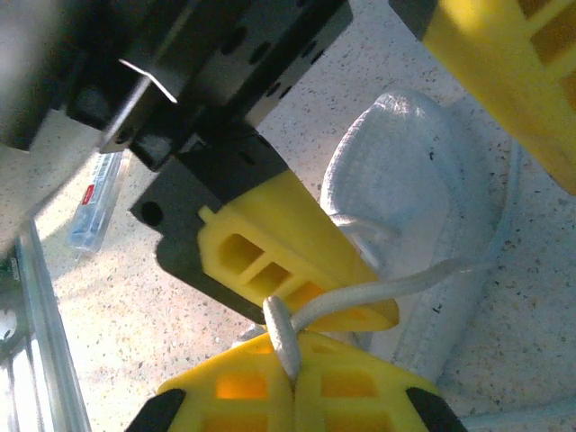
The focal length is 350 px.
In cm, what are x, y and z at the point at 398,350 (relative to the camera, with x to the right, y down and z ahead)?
(4.8, 5.8, 15.5)

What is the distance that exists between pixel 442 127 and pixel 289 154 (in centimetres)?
12.1

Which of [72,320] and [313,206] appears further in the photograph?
[72,320]

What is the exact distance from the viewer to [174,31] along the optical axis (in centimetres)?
6.5

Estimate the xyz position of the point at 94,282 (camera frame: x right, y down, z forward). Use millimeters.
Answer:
(-190, 61, 341)

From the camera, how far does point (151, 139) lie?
0.313 feet

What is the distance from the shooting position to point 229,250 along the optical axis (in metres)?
0.09

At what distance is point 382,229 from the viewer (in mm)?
167

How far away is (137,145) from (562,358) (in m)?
0.19

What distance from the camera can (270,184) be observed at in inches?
4.10

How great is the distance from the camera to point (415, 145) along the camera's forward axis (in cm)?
18.8

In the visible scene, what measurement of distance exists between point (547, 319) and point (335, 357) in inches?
5.30

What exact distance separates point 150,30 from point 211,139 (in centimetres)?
3.6

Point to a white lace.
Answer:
(378, 292)

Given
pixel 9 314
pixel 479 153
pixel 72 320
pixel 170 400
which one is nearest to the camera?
pixel 170 400

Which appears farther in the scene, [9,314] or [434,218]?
[9,314]

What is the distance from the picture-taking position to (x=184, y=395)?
0.06 meters

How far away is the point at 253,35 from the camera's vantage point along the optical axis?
0.07 meters
